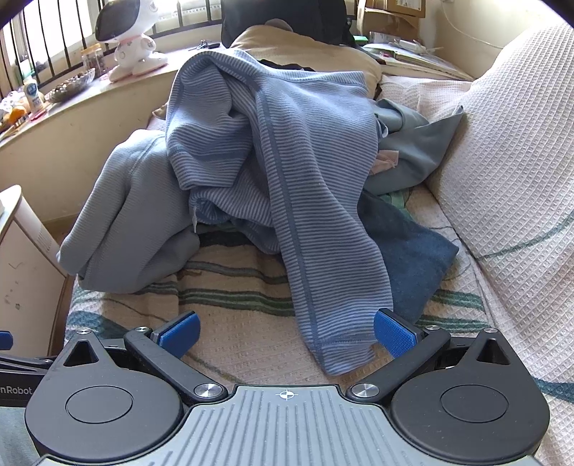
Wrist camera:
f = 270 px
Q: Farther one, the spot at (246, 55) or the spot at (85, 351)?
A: Ranking the spot at (246, 55) and the spot at (85, 351) by depth, the farther comes out as the spot at (246, 55).
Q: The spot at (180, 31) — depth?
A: The camera sees the spot at (180, 31) at a depth of 781 millimeters.
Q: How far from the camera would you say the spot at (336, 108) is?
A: From where the picture was taken, the spot at (336, 108) is about 262 millimeters away.
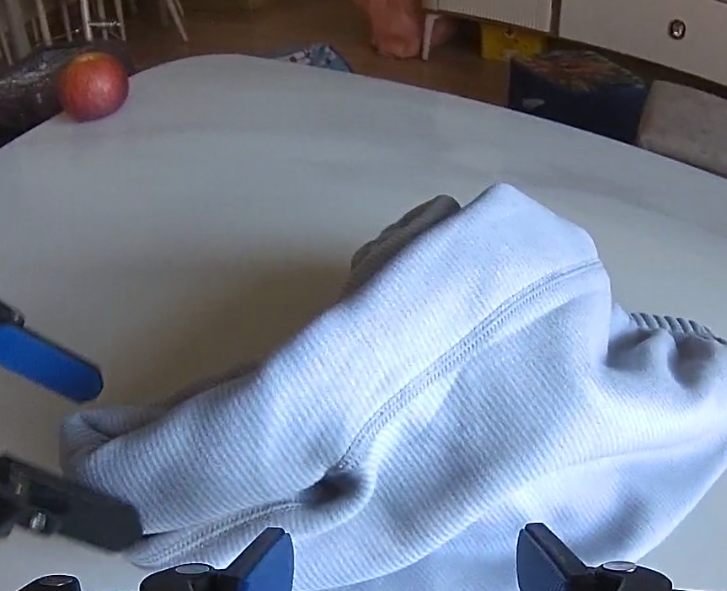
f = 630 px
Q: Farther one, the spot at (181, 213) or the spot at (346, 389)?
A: Ranking the spot at (181, 213) and the spot at (346, 389) by depth, the farther comes out as the spot at (181, 213).
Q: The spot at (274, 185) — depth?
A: The camera sees the spot at (274, 185) at a depth of 482 millimeters.
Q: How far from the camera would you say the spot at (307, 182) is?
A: From where the picture was taken, the spot at (307, 182) is about 483 millimeters away.
